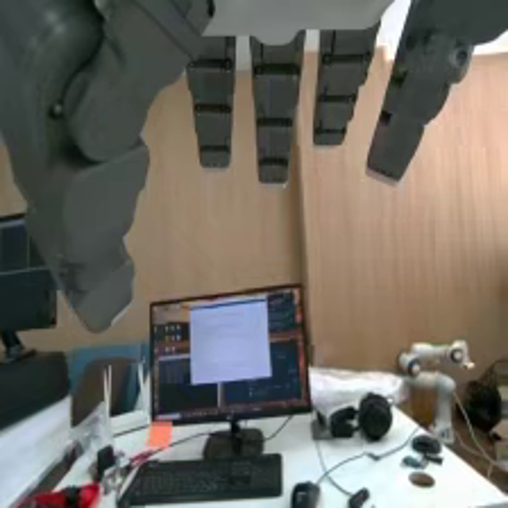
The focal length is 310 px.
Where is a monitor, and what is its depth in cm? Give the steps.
Location: (198, 377)
Edges: (152, 364), (306, 357)
Size in pixels = √((306 − 152)² + (364 − 357)²) = 154 px
True size ≈ 52.8 cm
Depth = focal length × true size ÷ size in pixels = 310 × 52.8 ÷ 154 = 106.3 cm
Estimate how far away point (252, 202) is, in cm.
269.6
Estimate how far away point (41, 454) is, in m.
1.06
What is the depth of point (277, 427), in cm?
113.3
